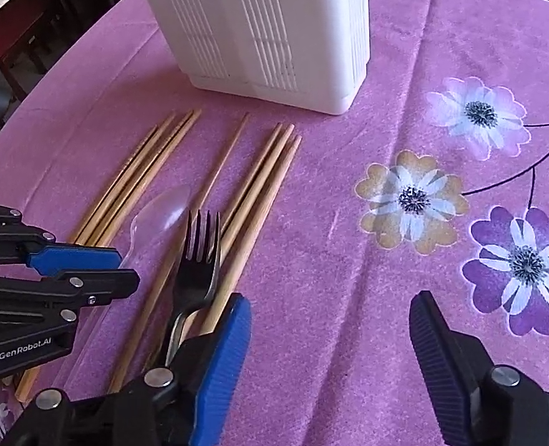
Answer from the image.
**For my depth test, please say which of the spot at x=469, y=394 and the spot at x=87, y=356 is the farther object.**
the spot at x=87, y=356

